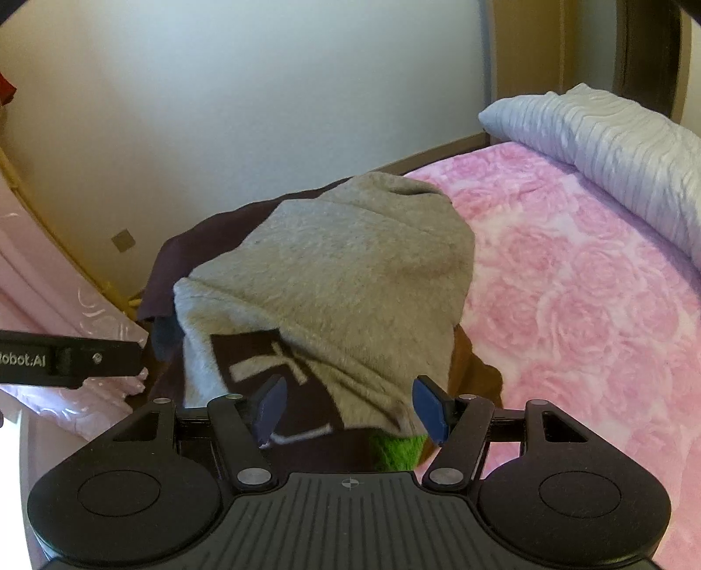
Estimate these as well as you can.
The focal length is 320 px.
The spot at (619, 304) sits 14.3 inches from the camera.
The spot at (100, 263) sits 45.7 inches from the camera.
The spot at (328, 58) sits 41.9 inches from the camera.
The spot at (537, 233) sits 18.4 inches from the camera.
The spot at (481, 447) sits 2.5 inches from the camera.
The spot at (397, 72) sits 47.8 inches from the camera.
